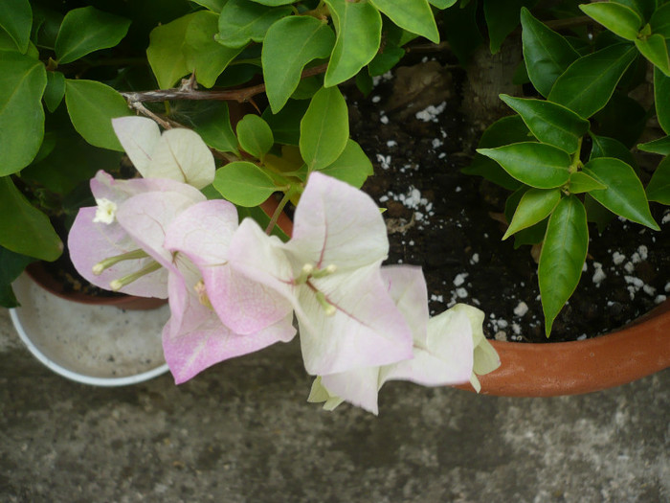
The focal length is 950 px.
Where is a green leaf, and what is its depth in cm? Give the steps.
Location: (562, 257)
Endpoints: (547, 334), (573, 195)
Size in the image = sqrt((573 - 547)^2 + (334 - 195)^2) = 141 px
Physical size: about 5.9 cm
Depth = focal length * physical size / size in the image = 950 * 5.9 / 141 = 39.8 cm
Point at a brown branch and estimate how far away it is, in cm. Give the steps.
Location: (207, 95)
Endpoints: (128, 101), (323, 72)
Size in the image = sqrt((323 - 128)^2 + (101 - 72)^2) = 197 px
Physical size: about 8.3 cm
Depth = focal length * physical size / size in the image = 950 * 8.3 / 197 = 40.0 cm
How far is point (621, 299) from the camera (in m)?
0.54
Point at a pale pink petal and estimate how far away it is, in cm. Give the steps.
Location: (210, 337)
Endpoints: (163, 336), (292, 337)
Size in the image = sqrt((292 - 163)^2 + (337 - 336)^2) = 129 px
Physical size: about 4.7 cm
Depth = focal length * physical size / size in the image = 950 * 4.7 / 129 = 34.6 cm
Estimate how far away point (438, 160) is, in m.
0.55
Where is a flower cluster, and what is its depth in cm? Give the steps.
Location: (270, 275)
Endpoints: (95, 197), (488, 370)
Size in the image = sqrt((488 - 95)^2 + (370 - 197)^2) = 429 px
Physical size: about 15.4 cm
Depth = focal length * physical size / size in the image = 950 * 15.4 / 429 = 34.1 cm
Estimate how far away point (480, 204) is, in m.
0.55
